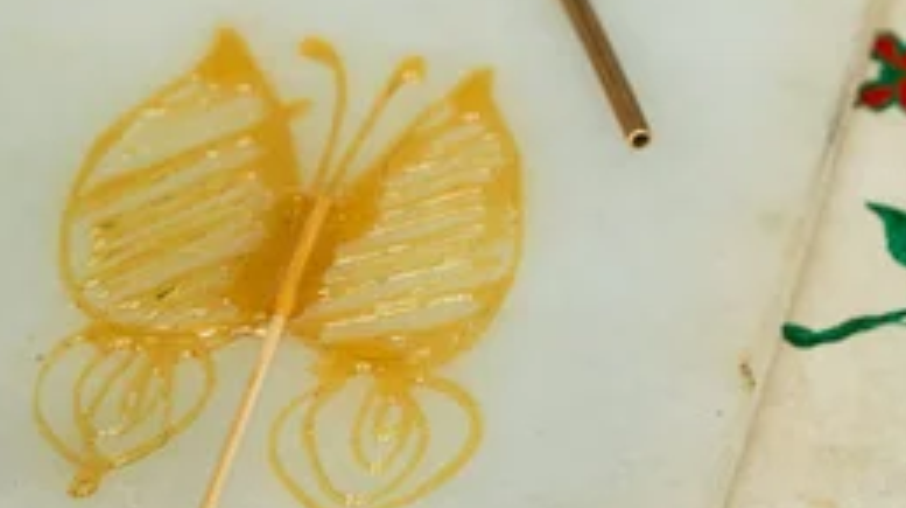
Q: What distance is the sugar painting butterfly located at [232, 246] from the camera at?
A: 74.4 centimeters
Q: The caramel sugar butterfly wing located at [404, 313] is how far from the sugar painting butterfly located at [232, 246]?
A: 4.4 centimeters
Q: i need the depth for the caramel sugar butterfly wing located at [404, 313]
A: 73.3 centimeters
